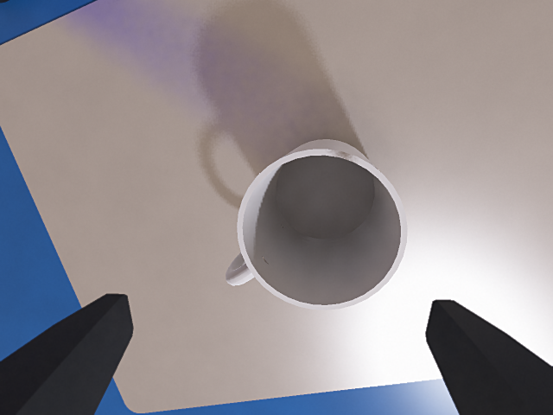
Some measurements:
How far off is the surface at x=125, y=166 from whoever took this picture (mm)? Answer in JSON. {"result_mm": 296}
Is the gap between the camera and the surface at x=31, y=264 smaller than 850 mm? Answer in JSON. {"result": true}
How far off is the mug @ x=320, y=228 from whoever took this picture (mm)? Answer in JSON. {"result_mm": 276}
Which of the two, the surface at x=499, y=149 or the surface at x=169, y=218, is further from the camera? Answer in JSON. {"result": "surface at x=169, y=218"}
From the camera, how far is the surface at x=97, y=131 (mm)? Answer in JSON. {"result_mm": 292}
